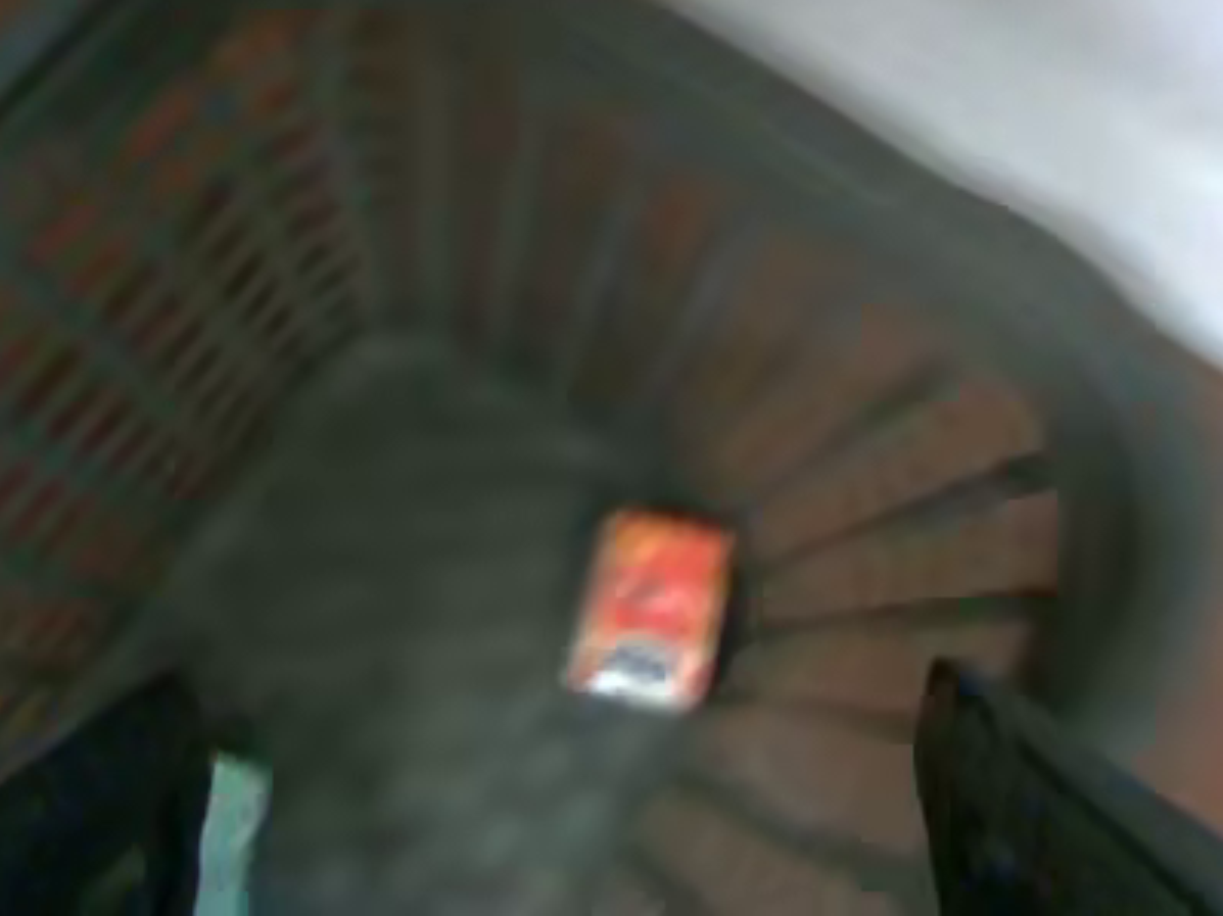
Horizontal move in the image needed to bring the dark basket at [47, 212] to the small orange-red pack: right.
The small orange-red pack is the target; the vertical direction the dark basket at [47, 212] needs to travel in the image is down.
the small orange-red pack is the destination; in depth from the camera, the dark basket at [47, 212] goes farther
